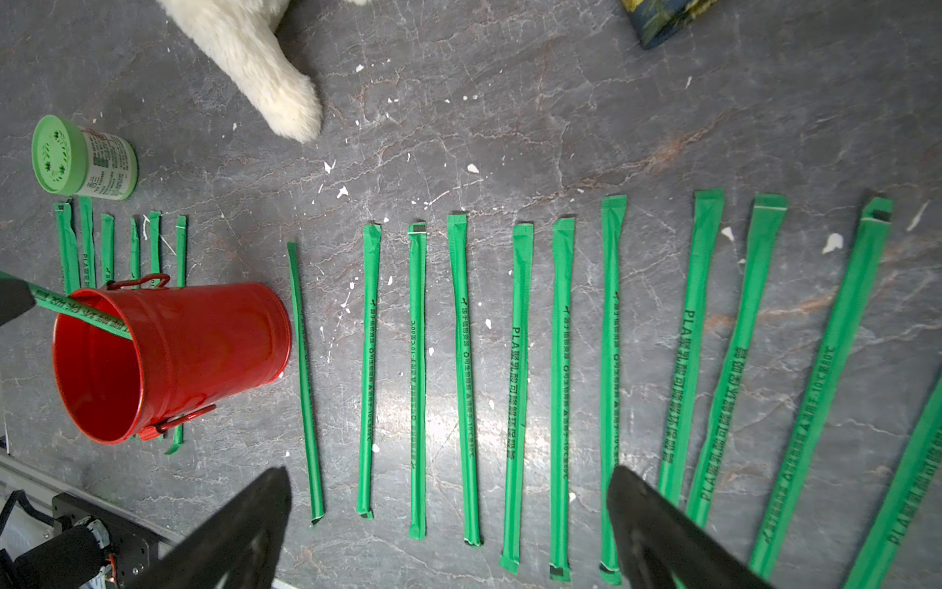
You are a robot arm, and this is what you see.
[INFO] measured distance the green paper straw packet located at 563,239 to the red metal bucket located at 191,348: 25.6 centimeters.
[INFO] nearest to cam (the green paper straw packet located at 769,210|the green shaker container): The green paper straw packet.
